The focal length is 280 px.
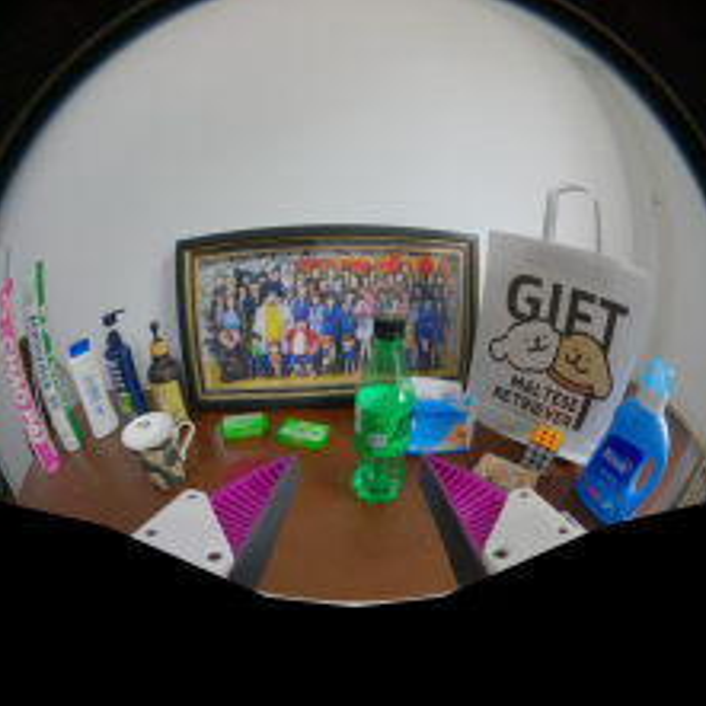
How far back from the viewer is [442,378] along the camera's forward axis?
0.597 metres

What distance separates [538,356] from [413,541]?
336 mm

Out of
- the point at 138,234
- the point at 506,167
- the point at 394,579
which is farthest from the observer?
the point at 506,167

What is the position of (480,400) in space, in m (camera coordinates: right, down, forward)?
(0.242, 0.090, 0.486)

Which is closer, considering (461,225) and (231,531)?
(231,531)

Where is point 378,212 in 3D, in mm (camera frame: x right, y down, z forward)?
(54, -299, 541)

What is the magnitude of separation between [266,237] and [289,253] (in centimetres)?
5.6

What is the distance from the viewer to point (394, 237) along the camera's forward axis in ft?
1.644

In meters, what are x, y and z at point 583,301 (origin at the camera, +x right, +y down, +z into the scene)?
(0.349, -0.078, 0.308)

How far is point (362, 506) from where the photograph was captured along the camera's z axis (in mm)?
334

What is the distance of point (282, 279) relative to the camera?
0.507 meters

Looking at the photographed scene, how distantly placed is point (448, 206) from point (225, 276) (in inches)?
20.10

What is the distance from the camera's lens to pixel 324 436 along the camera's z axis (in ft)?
1.478

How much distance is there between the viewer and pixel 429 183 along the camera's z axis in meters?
0.531

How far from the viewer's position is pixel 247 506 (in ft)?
0.320

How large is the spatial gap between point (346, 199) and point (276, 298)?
25.4cm

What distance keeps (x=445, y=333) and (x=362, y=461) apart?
14.31 inches

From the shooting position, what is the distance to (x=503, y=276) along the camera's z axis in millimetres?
402

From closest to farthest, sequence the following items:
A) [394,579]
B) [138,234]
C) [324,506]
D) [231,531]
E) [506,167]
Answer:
[231,531]
[394,579]
[324,506]
[138,234]
[506,167]

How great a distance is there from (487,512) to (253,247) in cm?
52.9

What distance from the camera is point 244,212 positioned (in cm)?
49.5

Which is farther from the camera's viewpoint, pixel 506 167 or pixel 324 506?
pixel 506 167

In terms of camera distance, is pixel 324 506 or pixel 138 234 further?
pixel 138 234
